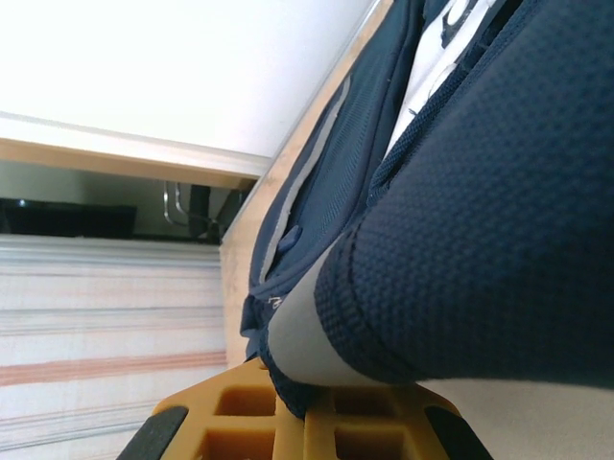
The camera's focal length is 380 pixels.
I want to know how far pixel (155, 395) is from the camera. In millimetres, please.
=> around 769 millimetres
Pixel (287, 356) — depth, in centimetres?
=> around 6.4 centimetres
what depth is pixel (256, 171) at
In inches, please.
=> around 30.3 inches
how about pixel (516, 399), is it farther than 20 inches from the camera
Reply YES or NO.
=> NO
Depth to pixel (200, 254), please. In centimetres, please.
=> around 94.4 centimetres
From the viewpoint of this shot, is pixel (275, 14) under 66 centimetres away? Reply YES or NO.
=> YES
